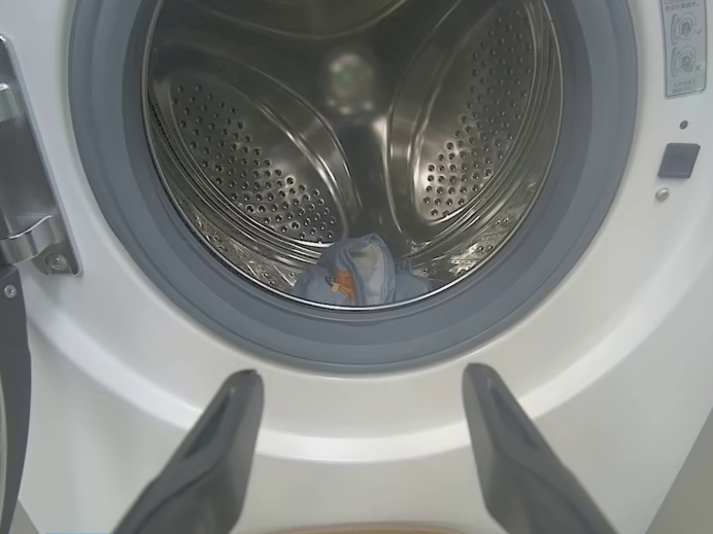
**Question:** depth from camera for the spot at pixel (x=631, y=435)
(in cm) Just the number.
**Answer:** 40.2

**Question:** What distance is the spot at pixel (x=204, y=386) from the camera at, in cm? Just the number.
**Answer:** 38.0

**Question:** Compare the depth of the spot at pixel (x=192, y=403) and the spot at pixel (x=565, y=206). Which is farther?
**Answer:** spot at pixel (x=192, y=403)

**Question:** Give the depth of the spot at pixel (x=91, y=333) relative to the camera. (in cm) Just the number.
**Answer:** 35.2

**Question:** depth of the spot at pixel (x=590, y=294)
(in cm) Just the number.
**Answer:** 35.7

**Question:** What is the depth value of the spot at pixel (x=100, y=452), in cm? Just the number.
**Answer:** 38.2

